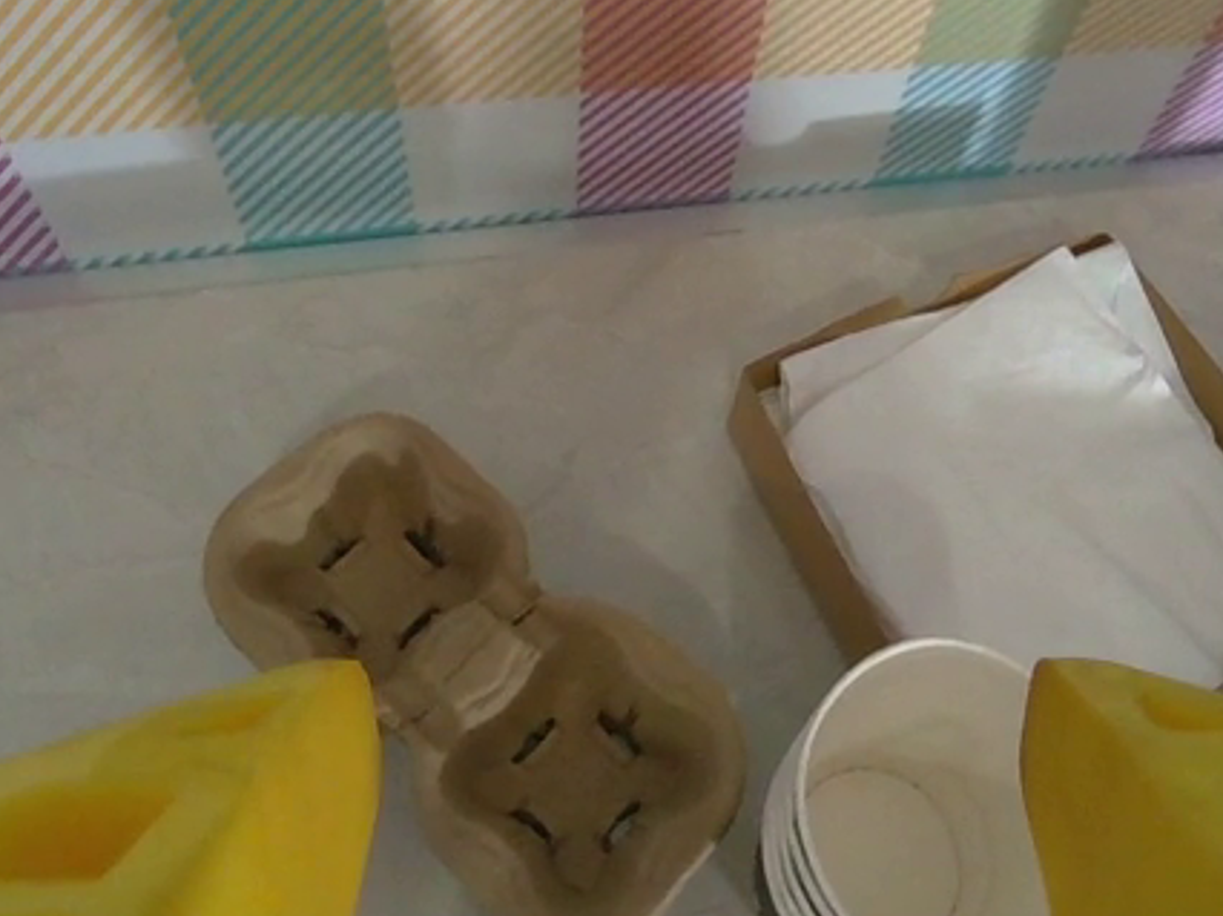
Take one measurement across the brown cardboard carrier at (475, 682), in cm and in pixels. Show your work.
Actual size ≈ 21.4 cm
Opposite edges: (252, 485), (689, 871)
Size in pixels = √((689 − 252)² + (871 − 485)²) = 583 px
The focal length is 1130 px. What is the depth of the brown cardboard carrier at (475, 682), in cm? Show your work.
Distance from the camera = focal length × actual size / size in pixels = 1130 × 21.4 / 583 = 41.5 cm
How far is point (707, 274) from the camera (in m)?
0.603
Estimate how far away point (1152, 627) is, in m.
0.483
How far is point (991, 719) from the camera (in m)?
0.341
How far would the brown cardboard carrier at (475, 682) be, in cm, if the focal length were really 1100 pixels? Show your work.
Distance from the camera = focal length × actual size / size in pixels = 1100 × 21.4 / 583 = 40.4 cm
